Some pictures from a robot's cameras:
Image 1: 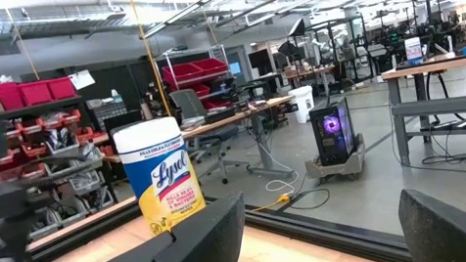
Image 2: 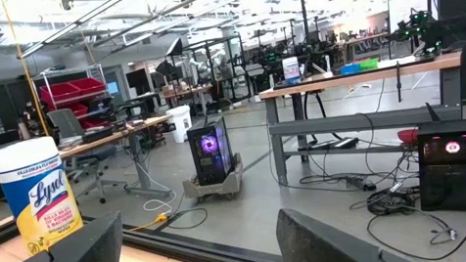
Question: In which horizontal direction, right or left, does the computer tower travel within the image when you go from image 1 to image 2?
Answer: left

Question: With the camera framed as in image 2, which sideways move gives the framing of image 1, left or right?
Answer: left

